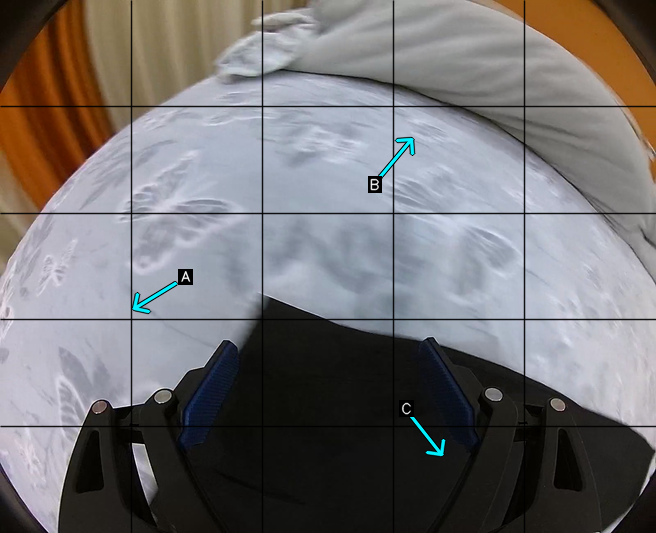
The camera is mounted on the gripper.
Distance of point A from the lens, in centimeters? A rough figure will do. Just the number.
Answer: 14
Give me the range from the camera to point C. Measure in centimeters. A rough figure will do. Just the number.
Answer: 11
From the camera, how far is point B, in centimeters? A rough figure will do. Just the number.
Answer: 27
